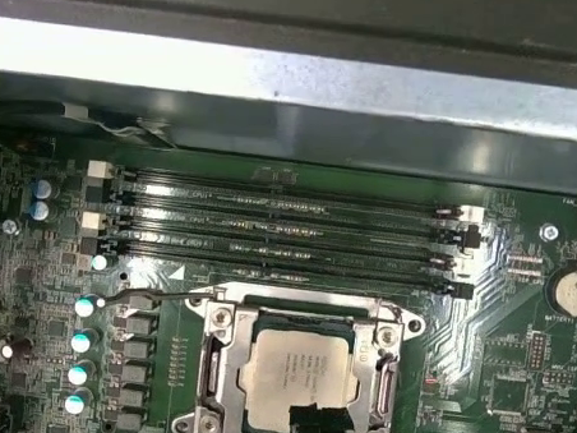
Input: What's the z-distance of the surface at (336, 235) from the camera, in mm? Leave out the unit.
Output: 217
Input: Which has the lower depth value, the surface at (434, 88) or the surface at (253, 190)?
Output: surface at (434, 88)
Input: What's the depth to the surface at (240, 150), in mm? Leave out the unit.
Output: 211
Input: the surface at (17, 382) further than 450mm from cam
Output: no
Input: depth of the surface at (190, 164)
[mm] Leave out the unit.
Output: 219
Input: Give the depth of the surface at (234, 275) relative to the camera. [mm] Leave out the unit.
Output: 219
